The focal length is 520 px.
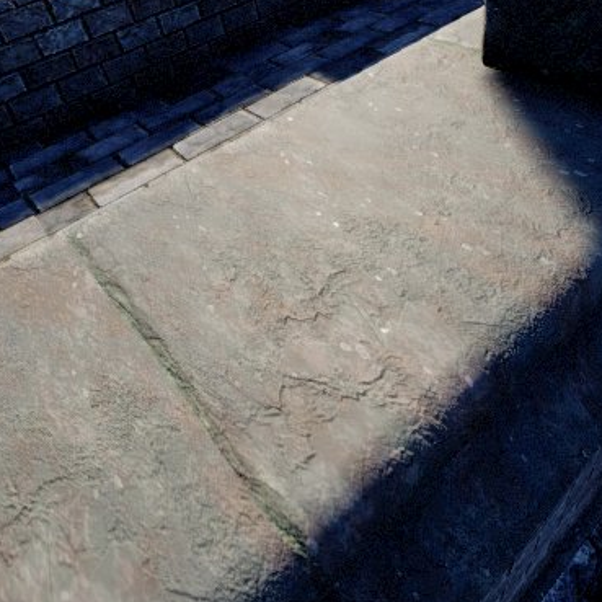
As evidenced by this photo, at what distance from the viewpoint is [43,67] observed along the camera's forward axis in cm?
366

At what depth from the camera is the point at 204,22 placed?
419 centimetres

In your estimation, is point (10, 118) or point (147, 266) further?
point (10, 118)

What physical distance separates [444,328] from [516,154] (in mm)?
557

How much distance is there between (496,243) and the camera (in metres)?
1.04

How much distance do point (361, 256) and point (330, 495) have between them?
0.47 metres

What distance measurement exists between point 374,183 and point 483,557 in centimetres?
79

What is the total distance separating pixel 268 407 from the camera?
0.90 m

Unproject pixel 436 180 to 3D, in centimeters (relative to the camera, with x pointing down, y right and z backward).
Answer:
(-29, 32, -120)

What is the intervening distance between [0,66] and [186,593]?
396cm

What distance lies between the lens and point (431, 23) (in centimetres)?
426

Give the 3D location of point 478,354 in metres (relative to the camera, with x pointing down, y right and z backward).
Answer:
(0.08, 0.30, -0.90)

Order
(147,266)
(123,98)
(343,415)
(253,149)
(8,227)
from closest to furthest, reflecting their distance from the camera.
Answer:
(343,415) < (147,266) < (253,149) < (8,227) < (123,98)

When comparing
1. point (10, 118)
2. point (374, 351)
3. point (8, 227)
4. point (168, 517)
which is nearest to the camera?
point (168, 517)

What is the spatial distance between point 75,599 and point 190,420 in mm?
265

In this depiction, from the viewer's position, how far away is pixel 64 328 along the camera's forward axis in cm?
108

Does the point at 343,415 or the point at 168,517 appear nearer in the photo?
the point at 168,517

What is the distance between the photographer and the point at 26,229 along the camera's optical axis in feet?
10.4

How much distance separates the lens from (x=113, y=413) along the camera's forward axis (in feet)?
3.06

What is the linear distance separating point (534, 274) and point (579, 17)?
750 millimetres

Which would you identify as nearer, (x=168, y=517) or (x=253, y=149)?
(x=168, y=517)

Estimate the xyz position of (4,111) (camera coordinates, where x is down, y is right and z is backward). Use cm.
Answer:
(-140, -219, -368)

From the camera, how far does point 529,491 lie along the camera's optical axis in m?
1.13
